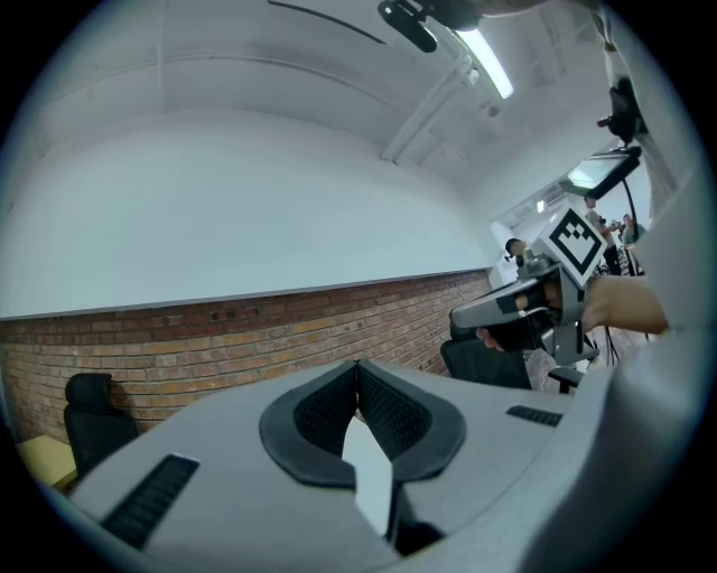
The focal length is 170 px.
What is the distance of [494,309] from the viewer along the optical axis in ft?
0.434

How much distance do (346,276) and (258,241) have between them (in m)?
0.453

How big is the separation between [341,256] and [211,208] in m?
0.682

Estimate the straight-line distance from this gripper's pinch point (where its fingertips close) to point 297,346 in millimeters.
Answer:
754

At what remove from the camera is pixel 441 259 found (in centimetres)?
142.4

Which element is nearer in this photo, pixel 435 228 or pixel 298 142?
pixel 298 142

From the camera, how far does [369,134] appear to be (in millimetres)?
1529

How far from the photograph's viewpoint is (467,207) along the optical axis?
2586 millimetres

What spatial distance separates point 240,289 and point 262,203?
455 mm

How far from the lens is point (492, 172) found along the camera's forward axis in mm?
2084

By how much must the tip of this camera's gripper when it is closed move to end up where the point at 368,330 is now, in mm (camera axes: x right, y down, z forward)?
(54, 224, 864)

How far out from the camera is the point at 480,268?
1.948 meters

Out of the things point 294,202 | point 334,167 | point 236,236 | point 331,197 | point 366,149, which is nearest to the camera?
point 236,236

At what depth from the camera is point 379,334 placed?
1.005 m

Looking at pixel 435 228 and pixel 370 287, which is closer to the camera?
pixel 370 287

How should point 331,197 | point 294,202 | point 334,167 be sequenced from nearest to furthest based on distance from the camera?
point 294,202, point 331,197, point 334,167

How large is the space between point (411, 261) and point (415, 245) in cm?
17.5

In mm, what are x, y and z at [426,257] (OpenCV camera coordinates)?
(552, -210, 1292)

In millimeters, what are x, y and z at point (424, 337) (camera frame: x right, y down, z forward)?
(500, 403, 1188)

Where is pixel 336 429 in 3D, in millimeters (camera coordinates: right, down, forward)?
(-12, 82, 78)

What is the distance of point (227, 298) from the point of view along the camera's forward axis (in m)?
0.580

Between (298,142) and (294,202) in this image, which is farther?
(298,142)

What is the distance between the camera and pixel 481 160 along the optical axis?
2.128 metres

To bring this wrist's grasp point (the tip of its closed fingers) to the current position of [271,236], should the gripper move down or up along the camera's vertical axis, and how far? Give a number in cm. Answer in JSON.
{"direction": "up", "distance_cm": 27.2}

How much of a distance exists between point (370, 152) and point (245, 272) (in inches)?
64.71

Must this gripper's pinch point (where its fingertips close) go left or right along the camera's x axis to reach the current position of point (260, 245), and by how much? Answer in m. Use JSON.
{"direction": "left", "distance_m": 0.437}

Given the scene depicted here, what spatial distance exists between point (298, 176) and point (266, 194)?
0.269 m
